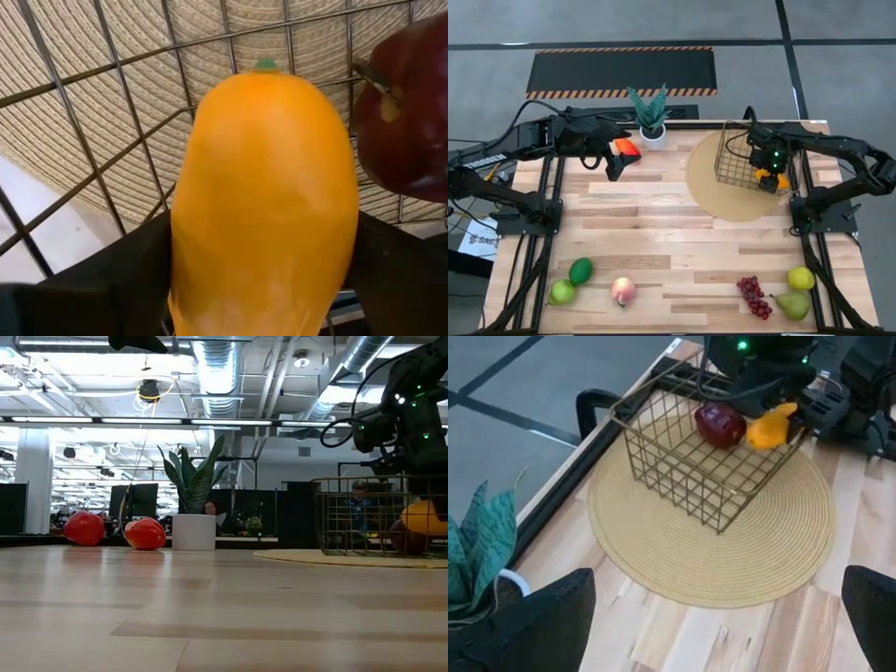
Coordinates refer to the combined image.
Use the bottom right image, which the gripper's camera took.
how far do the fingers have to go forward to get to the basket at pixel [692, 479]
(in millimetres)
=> 435 millimetres
